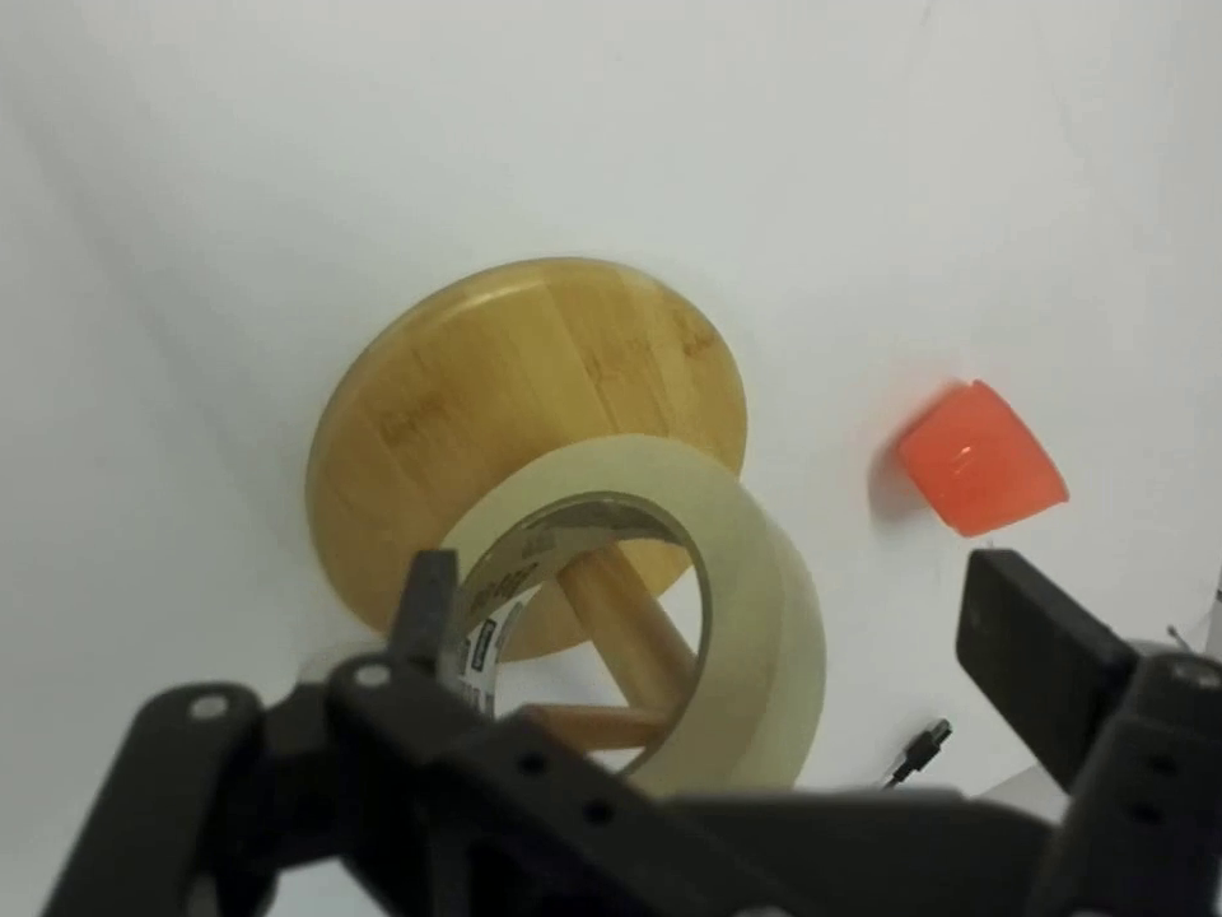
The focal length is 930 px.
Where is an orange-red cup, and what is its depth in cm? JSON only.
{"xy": [971, 456], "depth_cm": 36.1}
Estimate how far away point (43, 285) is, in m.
0.252
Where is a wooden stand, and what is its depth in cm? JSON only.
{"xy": [553, 354], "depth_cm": 30.3}
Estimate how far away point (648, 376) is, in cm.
31.9
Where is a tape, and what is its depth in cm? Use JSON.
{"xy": [615, 488], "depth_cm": 23.3}
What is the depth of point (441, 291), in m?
0.290
